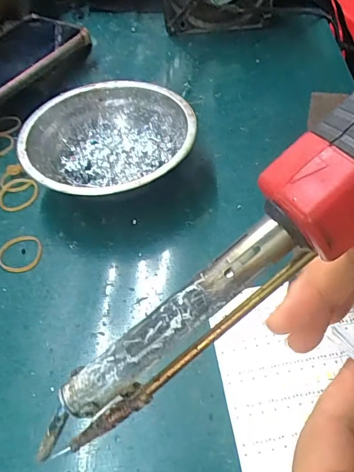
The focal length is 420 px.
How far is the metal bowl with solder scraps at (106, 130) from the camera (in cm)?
31.6
